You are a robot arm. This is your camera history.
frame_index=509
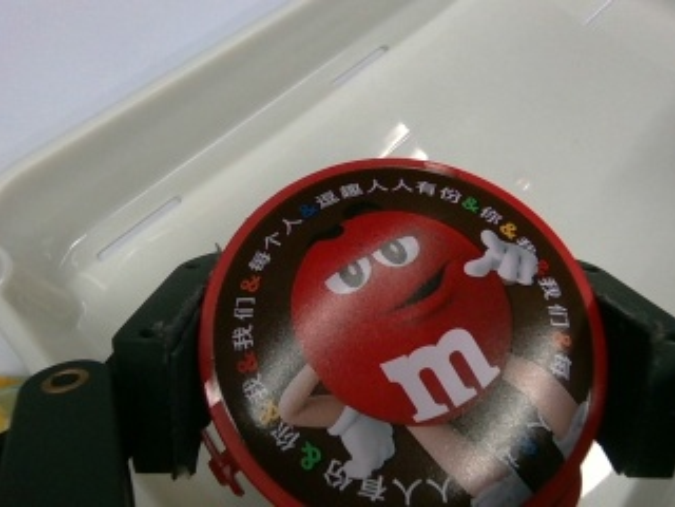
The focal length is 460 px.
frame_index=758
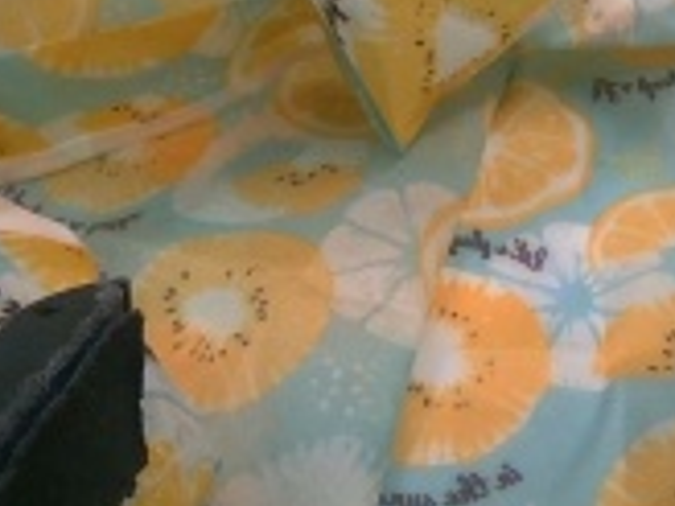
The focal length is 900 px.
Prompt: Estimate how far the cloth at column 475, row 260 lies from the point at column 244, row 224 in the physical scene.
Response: 5.0cm

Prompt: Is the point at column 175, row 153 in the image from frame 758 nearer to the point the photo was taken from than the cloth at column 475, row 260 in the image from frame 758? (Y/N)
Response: N

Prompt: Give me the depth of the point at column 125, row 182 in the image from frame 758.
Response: 21.8cm

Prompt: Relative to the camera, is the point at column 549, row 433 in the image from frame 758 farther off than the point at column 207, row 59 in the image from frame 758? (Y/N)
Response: N

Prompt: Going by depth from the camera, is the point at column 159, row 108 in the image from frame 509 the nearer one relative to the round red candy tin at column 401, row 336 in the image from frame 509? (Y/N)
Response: N

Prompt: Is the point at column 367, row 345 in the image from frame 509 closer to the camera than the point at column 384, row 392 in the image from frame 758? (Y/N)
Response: Y

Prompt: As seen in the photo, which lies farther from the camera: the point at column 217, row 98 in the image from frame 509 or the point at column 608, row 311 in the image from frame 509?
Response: the point at column 217, row 98 in the image from frame 509

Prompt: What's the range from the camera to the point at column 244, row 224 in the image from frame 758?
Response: 19.6cm

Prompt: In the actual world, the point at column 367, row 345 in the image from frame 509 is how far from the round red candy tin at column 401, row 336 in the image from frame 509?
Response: 0.6cm

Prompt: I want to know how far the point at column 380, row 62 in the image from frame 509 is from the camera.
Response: 20.8cm

